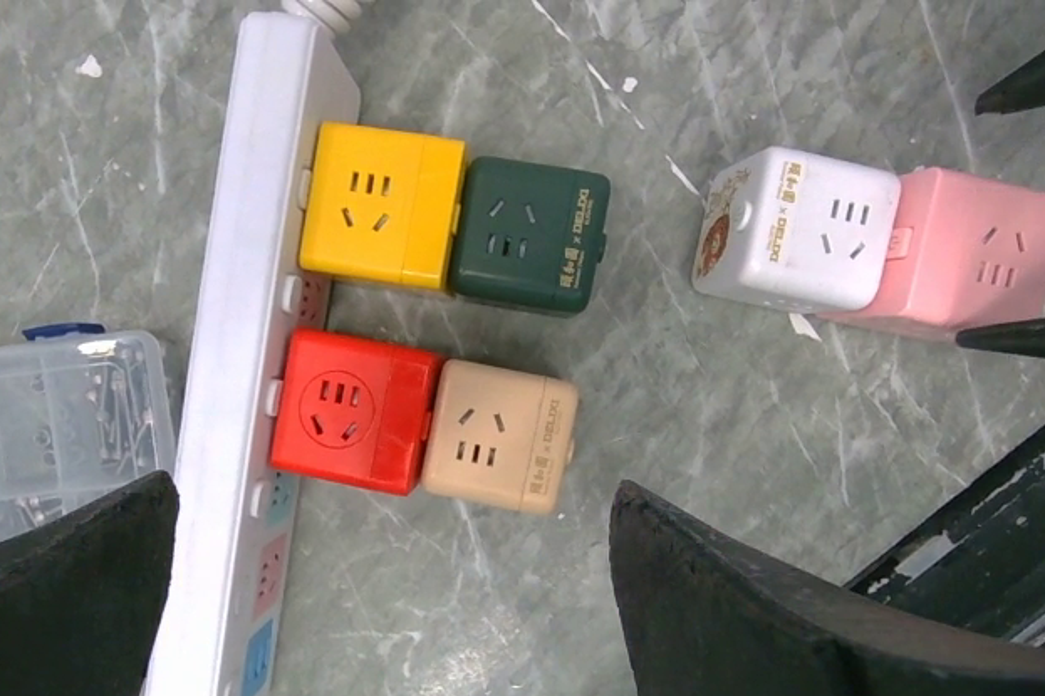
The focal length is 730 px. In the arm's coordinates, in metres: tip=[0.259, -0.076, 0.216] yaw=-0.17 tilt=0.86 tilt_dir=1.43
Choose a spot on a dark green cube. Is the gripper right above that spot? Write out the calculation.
Dark green cube: pixel (530, 242)
Going straight down, the gripper lands at: (421, 442)
Offset right in the picture: about 0.043 m
Offset up in the picture: about 0.080 m
Picture right, in the arm's axes = (cos(yaw), sin(yaw)) = (cos(-0.17), sin(-0.17)) = (0.986, -0.169)
Picture up, in the arm's axes = (-sin(yaw), cos(yaw)) = (0.169, 0.986)
Move = offset right * picture right + offset up * picture up = 0.043 * (0.986, -0.169) + 0.080 * (0.169, 0.986) = (0.056, 0.072) m
Target = tip + move = (0.259, -0.076) + (0.056, 0.072) = (0.315, -0.004) m
Distance to move = sqrt(0.056^2 + 0.072^2) = 0.091 m
Lined up (within 0.02 m)? 0.091 >= 0.02, so no
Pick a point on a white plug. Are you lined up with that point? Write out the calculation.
White plug: pixel (802, 208)
Going straight down, the gripper lands at: (421, 442)
Offset right in the picture: about 0.150 m
Offset up in the picture: about 0.095 m
Picture right, in the arm's axes = (cos(yaw), sin(yaw)) = (cos(-0.17), sin(-0.17)) = (0.986, -0.169)
Picture up, in the arm's axes = (-sin(yaw), cos(yaw)) = (0.169, 0.986)
Move = offset right * picture right + offset up * picture up = 0.150 * (0.986, -0.169) + 0.095 * (0.169, 0.986) = (0.164, 0.068) m
Target = tip + move = (0.259, -0.076) + (0.164, 0.068) = (0.423, -0.008) m
Distance to move = sqrt(0.164^2 + 0.068^2) = 0.178 m
Lined up (within 0.02 m)? 0.178 >= 0.02, so no
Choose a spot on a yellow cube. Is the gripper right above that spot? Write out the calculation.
Yellow cube: pixel (386, 175)
Going straight down, the gripper lands at: (421, 442)
Offset right in the picture: about -0.014 m
Offset up in the picture: about 0.105 m
Picture right, in the arm's axes = (cos(yaw), sin(yaw)) = (cos(-0.17), sin(-0.17)) = (0.986, -0.169)
Picture up, in the arm's axes = (-sin(yaw), cos(yaw)) = (0.169, 0.986)
Move = offset right * picture right + offset up * picture up = -0.014 * (0.986, -0.169) + 0.105 * (0.169, 0.986) = (0.004, 0.106) m
Target = tip + move = (0.259, -0.076) + (0.004, 0.106) = (0.263, 0.030) m
Distance to move = sqrt(0.004^2 + 0.106^2) = 0.106 m
Lined up (within 0.02 m)? 0.106 >= 0.02, so no
